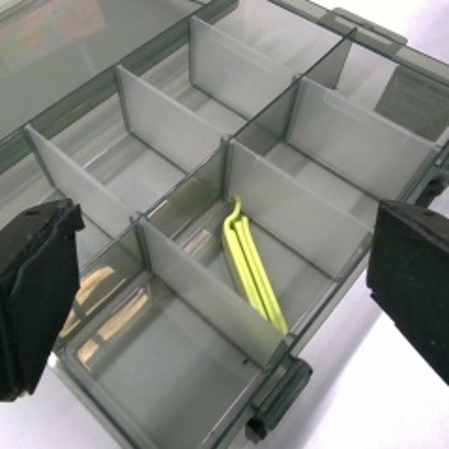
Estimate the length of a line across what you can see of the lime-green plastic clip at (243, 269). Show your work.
Real size ≈ 1.3 cm
Opposite edges: (232, 274), (262, 263)
Apparent size = √((262 − 232)² + (274 − 263)²) = 32 px
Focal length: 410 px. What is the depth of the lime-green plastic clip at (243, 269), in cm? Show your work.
Depth = focal length × real size / apparent size = 410 × 1.3 / 32 = 16.7 cm
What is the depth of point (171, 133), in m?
0.184
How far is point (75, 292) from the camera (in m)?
0.100
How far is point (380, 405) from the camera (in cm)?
14.6
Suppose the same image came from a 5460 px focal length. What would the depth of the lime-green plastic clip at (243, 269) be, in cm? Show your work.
Depth = focal length × real size / apparent size = 5460 × 1.3 / 32 = 221.8 cm
